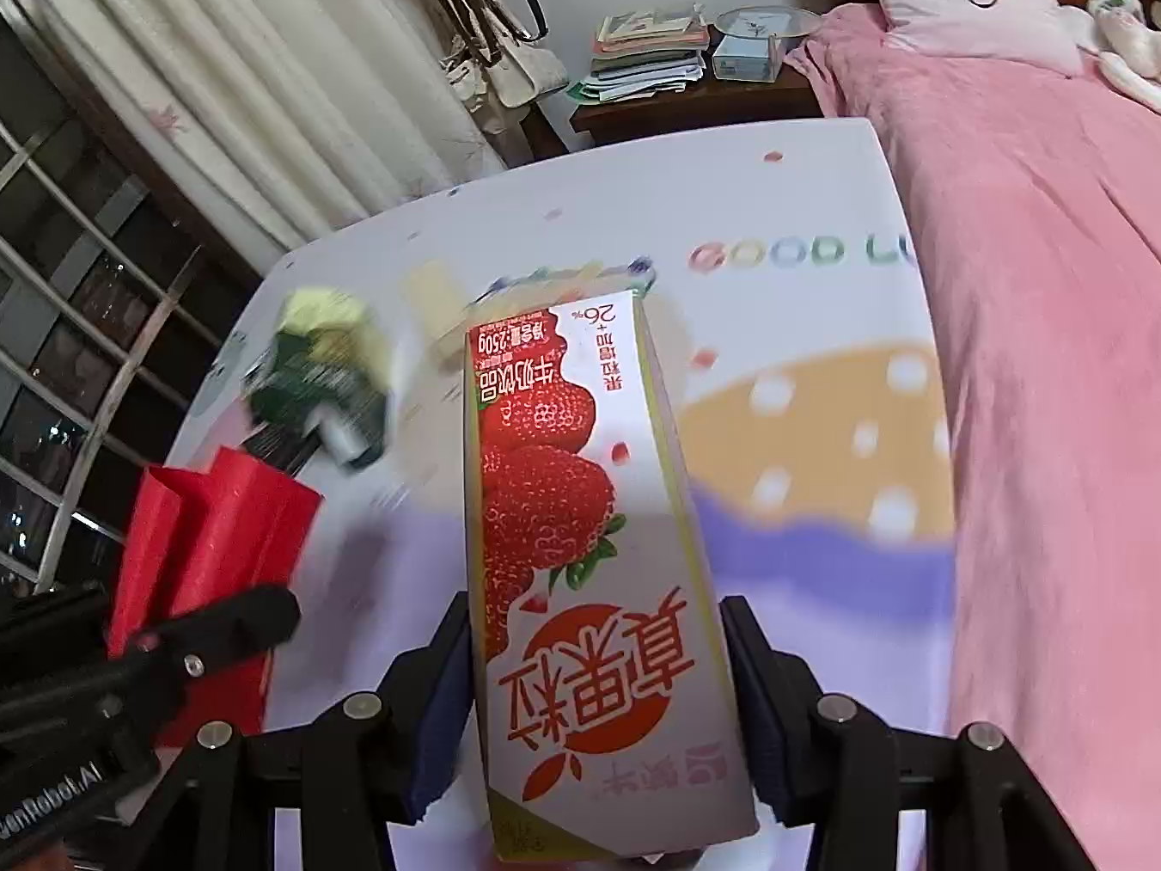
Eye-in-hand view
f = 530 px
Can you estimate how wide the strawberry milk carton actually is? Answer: 49mm
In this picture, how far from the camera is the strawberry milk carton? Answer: 104mm
